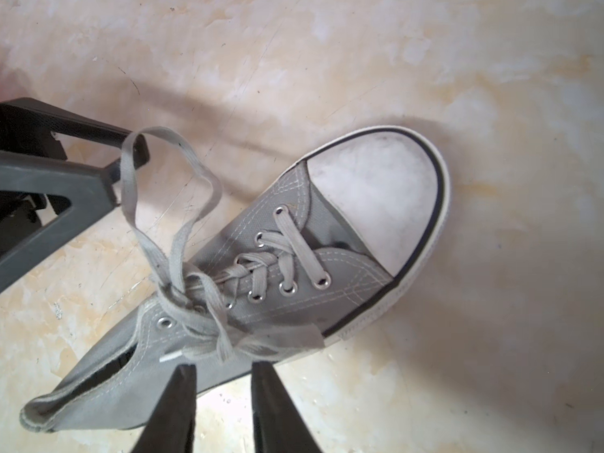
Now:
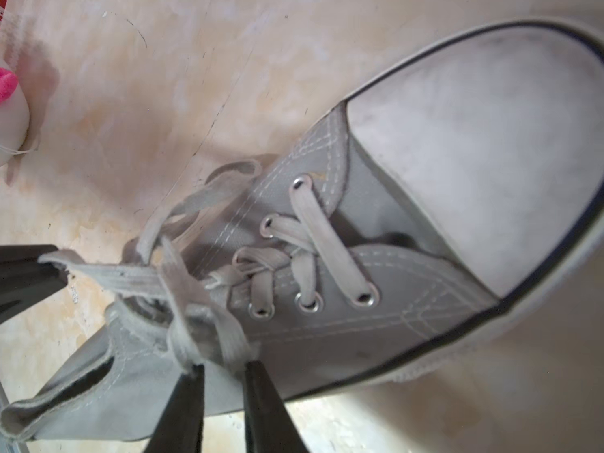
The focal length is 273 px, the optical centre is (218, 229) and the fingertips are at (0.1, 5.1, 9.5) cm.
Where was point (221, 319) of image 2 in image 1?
[232, 303]
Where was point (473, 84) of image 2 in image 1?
[374, 159]
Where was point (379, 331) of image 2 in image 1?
[331, 302]
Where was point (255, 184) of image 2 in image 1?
[248, 210]
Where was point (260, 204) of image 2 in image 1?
[252, 224]
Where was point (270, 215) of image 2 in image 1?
[261, 231]
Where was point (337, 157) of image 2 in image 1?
[303, 195]
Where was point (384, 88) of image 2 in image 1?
[328, 155]
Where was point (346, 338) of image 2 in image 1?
[311, 309]
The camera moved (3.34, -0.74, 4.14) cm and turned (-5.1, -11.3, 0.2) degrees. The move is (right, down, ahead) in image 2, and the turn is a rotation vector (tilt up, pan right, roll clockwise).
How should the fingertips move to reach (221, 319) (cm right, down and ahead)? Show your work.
Match in image 1: (232, 303)
Lens distortion: small
With the camera's turn undone = (232, 303) rotated by (5.1, 11.3, -0.2) degrees = (287, 279)
Disparity in x = 287 - 221 = 66 px
Pixels from centre = 287 - 218 = 69 px
Depth = (focal length * move right - pixels from centre * move ahead) / disparity = (273 * 3.34 - 69 * 4.14) / 66 = (911.82 - 285.66) / 66 = 626.16 / 66 = 9.5 cm
Right of the camera: about 0.1 cm
Down from the camera: about 2.9 cm
From the fingertips = (right, down, depth) - fingertips = (0.1, 2.9, 9.5) - (0.1, 5.1, 9.5) = (0.0, -2.2, 0.0) cm
Is that point where the fingertips would close? no
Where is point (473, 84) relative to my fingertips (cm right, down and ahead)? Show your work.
Match in image 1: (374, 159)
Lens distortion: small
With the camera's turn undone = (374, 159) rotated by (5.1, 11.3, -0.2) degrees = (462, 118)
Disparity in y = 118 - 84 = 34 px
Pixels from centre = 118 - 229 = -111 px
Depth = (focal length * move down - pixels from centre * move ahead) / disparity = (273 * (-0.74) - (-111) * 4.14) / 34 = (-202.02 - (-459.54)) / 34 = 257.52 / 34 = 7.6 cm
Right of the camera: about 7.1 cm
Down from the camera: about -3.8 cm
From the fingertips = (right, down, depth) - fingertips = (7.1, -3.8, 7.6) - (0.1, 5.1, 9.5) = (7.0, -8.9, -1.9) cm
Is that point where the fingertips would close? no
